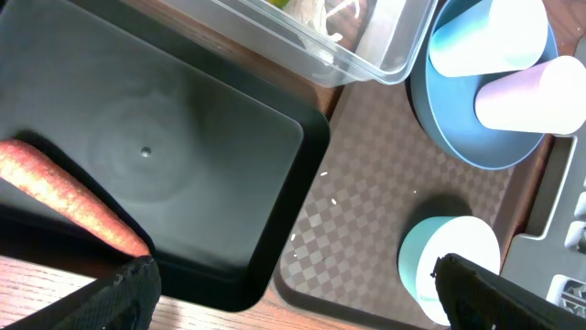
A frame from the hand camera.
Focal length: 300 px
[request] If something struck the black tray located at (192,145) on its right as seen in the photo, would the black tray located at (192,145) move toward the edge or the middle of the frame?
A. the middle B. the edge
[reply] B
[request] If this photo were flipped top-to-bottom, on which side of centre would the black tray located at (192,145) be: right or left?
A. left B. right
[reply] A
[request] Which side of centre, left or right, is the only one the cup located at (491,41) is present in?
A. right B. left
[reply] A
[request] As the wrist camera sees it, which direction, right or left, takes the gripper away from contact with the cup located at (491,41)?
A. right B. left
[reply] B
